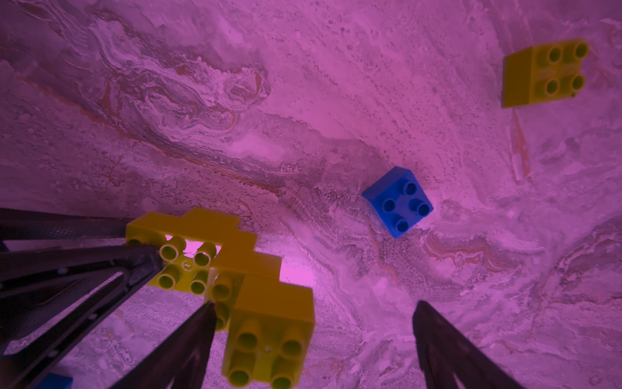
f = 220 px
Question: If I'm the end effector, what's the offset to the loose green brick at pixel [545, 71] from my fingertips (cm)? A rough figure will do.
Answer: 14cm right, 9cm up and 9cm forward

